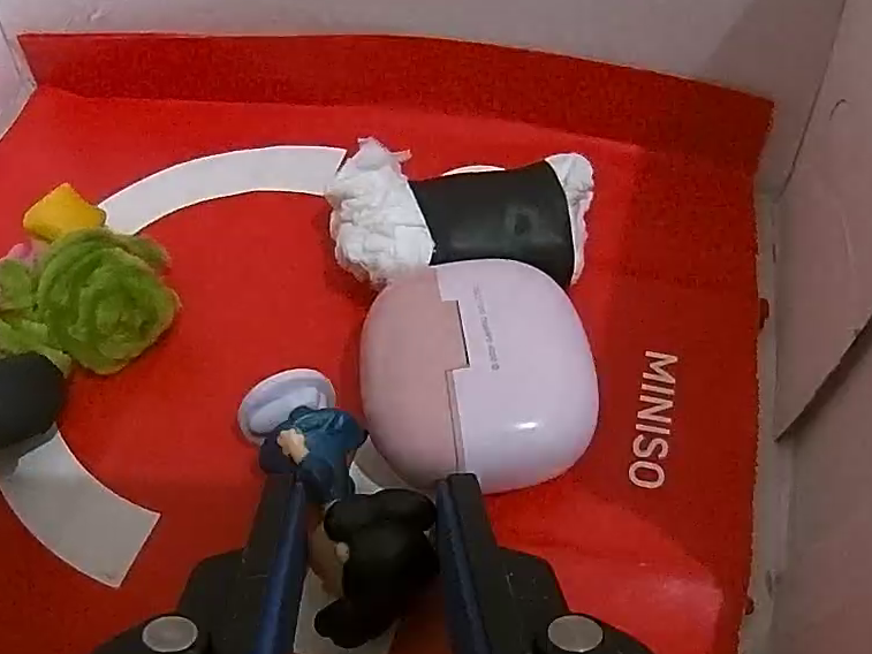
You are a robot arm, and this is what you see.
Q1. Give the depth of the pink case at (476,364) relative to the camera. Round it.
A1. Approximately 0.13 meters

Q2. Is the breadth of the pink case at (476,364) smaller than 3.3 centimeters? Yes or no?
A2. No

